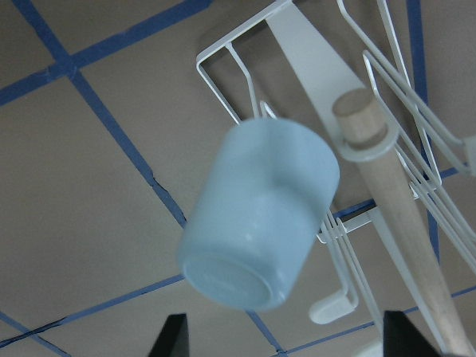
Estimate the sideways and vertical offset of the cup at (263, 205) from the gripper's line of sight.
left 0.4in / up 2.2in

